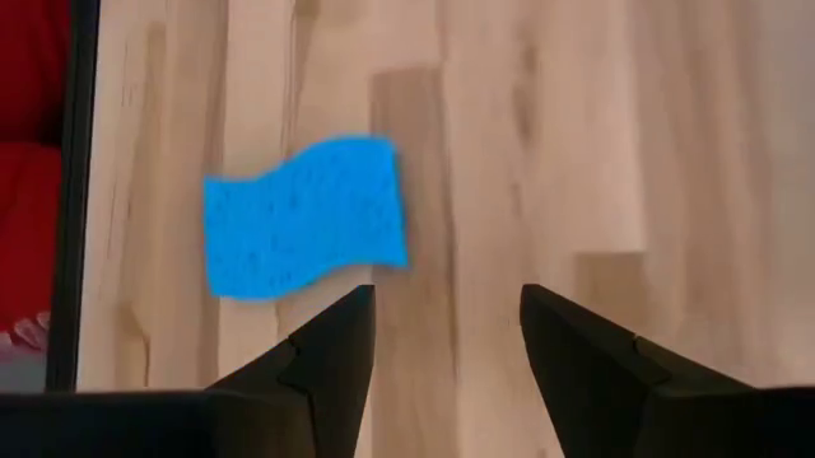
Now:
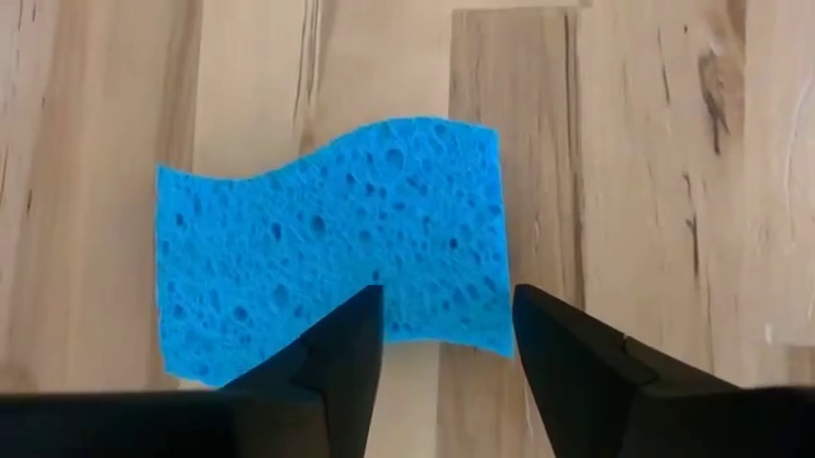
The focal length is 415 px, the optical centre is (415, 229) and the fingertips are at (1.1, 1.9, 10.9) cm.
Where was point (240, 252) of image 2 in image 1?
[251, 221]
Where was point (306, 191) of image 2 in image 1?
[285, 178]
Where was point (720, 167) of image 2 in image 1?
[527, 157]
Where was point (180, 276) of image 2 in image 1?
[218, 238]
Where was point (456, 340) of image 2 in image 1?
[380, 263]
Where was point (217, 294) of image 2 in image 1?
[239, 246]
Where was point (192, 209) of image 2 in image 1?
[225, 199]
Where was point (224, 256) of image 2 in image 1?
[242, 224]
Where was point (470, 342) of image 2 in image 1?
[387, 263]
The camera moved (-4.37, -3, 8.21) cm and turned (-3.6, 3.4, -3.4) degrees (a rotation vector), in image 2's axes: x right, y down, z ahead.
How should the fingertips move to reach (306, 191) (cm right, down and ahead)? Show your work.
Same point in image 1: (285, 178)
Lens distortion: small
Without the rotation = (285, 178) rotated by (3.6, -3.4, 3.4) degrees = (260, 141)
Shift in y = 141 - 191 = -50 px
Pixels from centre = 141 - 229 = -88 px
Depth = (focal length * move down - pixels from centre * move ahead) / shift = (415 * (-3) - (-88) * 8.21) / (-50) = (-1245 - (-722.48)) / (-50) = -522.52 / (-50) = 10.5 cm
Right of the camera = (x - centre x) * depth / focal length = (306 - 415) * 10.5 / 415 = -2.8 cm
Down from the camera = (y - centre y) * depth / focal length = (191 - 229) * 10.5 / 415 = -1.0 cm
Offset = (right, down, depth) - fingertips = (-2.8, -1.0, 10.5) - (1.1, 1.9, 10.9) = (-3.9, -2.9, -0.4) cm
Between the fingers? no
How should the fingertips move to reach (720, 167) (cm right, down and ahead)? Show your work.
Same point in image 1: (527, 157)
Lens distortion: small
Without the rotation = (527, 157) rotated by (3.6, -3.4, 3.4) degrees = (507, 137)
Shift in x = 507 - 720 = -213 px
Pixels from centre = 507 - 415 = 92 px
Depth = (focal length * move right - pixels from centre * move ahead) / shift = (415 * (-4.37) - 92 * 8.21) / (-213) = (-1813.55 - 755.32) / (-213) = -2568.87 / (-213) = 12.1 cm
Right of the camera = (x - centre x) * depth / focal length = (720 - 415) * 12.1 / 415 = 8.9 cm
Down from the camera = (y - centre y) * depth / focal length = (167 - 229) * 12.1 / 415 = -1.8 cm
Offset = (right, down, depth) - fingertips = (8.9, -1.8, 12.1) - (1.1, 1.9, 10.9) = (7.8, -3.7, 1.2) cm
Between the fingers? no
